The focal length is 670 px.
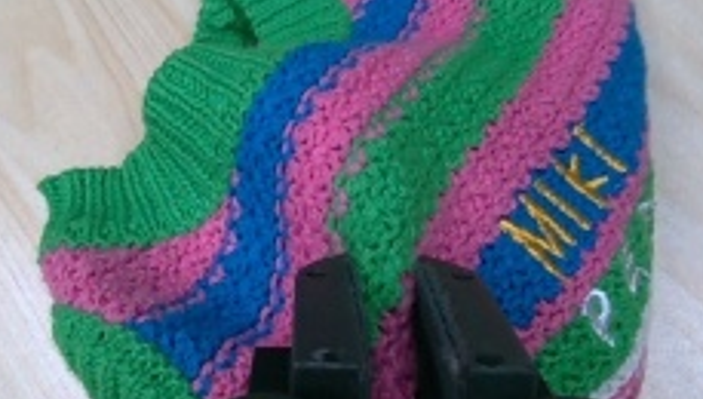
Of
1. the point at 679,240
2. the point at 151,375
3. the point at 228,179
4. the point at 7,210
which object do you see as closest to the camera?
the point at 151,375

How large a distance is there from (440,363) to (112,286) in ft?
0.241

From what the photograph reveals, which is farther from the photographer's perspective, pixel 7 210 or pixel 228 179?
pixel 7 210

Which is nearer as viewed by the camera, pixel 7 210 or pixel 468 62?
pixel 468 62

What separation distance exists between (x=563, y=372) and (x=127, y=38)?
153 mm

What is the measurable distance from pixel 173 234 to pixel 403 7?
0.244ft

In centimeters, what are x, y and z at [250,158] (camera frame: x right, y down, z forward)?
(-2.0, -0.8, 12.9)

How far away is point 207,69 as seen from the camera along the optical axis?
0.149m

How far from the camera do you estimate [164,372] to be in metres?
0.112

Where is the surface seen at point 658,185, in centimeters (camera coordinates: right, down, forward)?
(7.3, -0.3, 16.3)

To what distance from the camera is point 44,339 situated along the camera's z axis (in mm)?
170

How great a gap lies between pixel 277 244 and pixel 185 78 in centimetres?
5.5

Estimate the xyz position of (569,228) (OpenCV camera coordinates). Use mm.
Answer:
(38, 5, 119)

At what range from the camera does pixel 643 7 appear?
0.585 feet

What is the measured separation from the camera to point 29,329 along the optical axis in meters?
0.171

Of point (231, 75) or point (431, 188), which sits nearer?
point (431, 188)

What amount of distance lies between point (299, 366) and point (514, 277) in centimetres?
5.3

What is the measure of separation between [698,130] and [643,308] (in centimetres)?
6.4

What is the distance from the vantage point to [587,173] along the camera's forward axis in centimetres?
12.7

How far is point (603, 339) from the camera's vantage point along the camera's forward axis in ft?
0.373

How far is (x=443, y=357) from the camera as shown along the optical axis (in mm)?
77

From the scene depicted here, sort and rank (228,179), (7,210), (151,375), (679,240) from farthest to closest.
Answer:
(7,210) > (679,240) > (228,179) > (151,375)

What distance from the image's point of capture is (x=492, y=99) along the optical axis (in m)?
0.131
